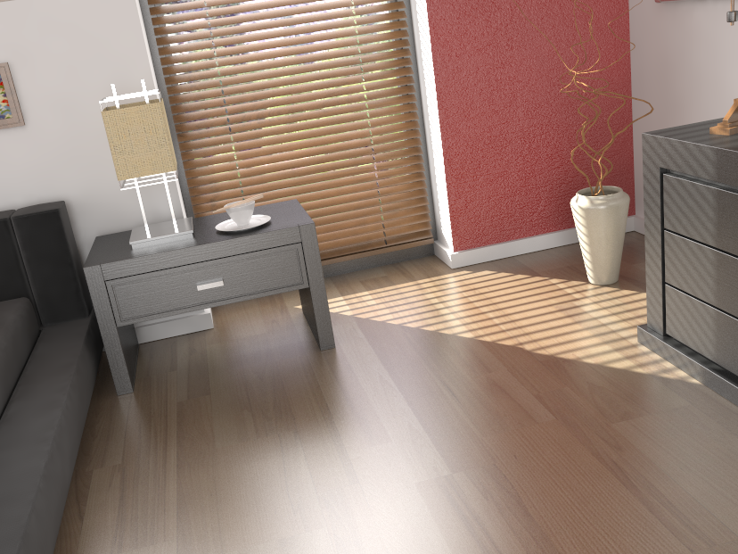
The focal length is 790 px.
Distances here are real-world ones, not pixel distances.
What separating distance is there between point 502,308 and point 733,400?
918 millimetres

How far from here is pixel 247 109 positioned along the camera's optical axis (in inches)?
118

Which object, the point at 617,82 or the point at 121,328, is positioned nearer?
the point at 121,328

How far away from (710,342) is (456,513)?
2.69 feet

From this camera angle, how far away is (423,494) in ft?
5.67

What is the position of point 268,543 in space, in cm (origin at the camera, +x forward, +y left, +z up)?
(164, 21, -56)

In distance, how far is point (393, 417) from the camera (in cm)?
207

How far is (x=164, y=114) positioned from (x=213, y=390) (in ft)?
2.78

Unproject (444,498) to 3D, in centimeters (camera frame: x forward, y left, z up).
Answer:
(170, -16, -48)

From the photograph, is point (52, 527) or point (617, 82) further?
point (617, 82)

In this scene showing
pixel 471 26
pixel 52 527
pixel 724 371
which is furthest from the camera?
pixel 471 26

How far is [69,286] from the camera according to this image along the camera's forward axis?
258 cm

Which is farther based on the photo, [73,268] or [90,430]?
[73,268]

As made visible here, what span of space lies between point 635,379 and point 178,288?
1345mm

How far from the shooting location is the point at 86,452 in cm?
213

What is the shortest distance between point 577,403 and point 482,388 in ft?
0.87

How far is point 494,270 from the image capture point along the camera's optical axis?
3.07m

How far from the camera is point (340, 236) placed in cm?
322

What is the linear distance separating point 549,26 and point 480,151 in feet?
1.72

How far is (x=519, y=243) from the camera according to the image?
3.20 m

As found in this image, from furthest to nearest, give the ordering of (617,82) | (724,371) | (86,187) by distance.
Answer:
1. (617,82)
2. (86,187)
3. (724,371)

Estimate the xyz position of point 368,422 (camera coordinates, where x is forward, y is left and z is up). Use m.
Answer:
(2.07, 0.00, -0.38)

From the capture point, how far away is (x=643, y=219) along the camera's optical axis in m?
3.22
